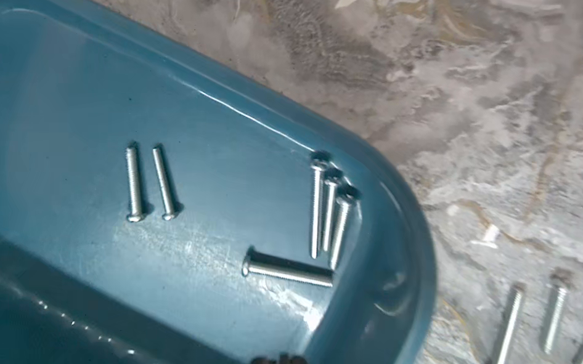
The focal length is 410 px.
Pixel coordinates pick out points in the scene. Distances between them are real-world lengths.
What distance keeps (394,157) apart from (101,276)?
158mm

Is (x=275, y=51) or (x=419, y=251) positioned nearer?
(x=419, y=251)

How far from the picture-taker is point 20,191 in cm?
21.2

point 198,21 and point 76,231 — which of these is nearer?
point 198,21

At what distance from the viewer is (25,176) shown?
0.689ft

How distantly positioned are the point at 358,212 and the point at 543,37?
0.106 m

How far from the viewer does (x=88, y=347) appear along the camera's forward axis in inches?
8.50

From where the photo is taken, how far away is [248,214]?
7.98 inches

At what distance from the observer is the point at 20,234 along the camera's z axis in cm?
21.7

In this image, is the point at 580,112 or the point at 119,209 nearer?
the point at 580,112

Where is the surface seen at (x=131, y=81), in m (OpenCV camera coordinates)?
(-0.077, -0.045, 0.194)

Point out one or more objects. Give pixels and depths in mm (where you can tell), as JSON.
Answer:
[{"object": "trio", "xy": [328, 212], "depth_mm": 196}, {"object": "storage box", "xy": [97, 24]}]

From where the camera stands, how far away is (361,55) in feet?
0.604

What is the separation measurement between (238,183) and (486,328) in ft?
0.441

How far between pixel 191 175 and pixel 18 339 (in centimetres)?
11.2

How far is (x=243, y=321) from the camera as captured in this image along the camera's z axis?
21.5 centimetres

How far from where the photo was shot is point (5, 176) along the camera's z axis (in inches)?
8.31

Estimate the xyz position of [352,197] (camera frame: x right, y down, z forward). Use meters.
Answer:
(0.028, 0.006, 0.193)
